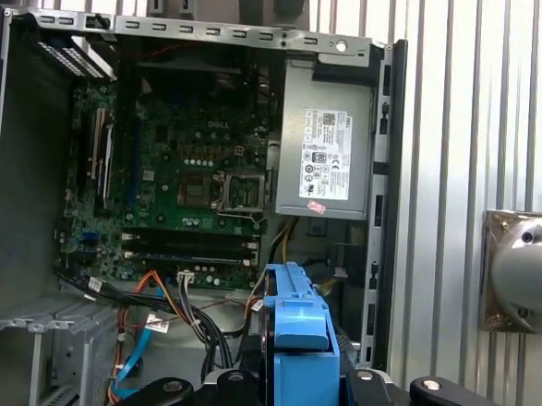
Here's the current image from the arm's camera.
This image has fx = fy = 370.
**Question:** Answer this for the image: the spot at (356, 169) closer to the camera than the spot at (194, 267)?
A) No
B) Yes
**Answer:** B)

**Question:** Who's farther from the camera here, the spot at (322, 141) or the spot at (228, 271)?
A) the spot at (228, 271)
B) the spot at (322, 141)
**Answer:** A)

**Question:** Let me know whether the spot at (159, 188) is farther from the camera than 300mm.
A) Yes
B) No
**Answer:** A)

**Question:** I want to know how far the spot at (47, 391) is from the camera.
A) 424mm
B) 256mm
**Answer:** A)

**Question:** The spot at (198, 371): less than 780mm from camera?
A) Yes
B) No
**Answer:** A)

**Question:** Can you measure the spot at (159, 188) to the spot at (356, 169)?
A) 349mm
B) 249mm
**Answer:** B)

